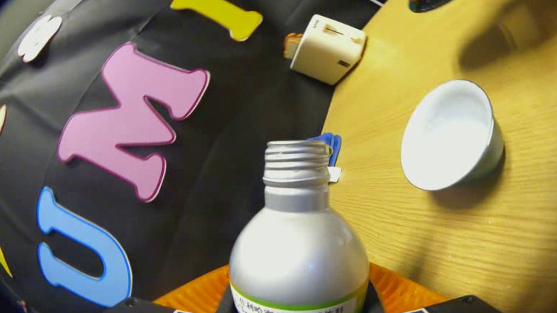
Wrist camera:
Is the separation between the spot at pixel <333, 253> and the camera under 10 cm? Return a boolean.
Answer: true
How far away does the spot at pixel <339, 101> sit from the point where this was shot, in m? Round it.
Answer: About 0.50 m.
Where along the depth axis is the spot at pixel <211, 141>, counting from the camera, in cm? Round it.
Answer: It's roughly 46 cm from the lens.
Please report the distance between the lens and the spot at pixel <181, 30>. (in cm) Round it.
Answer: 45 cm, roughly.
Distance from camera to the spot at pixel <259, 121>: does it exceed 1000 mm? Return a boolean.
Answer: false
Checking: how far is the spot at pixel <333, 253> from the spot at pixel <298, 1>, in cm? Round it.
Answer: ~63 cm
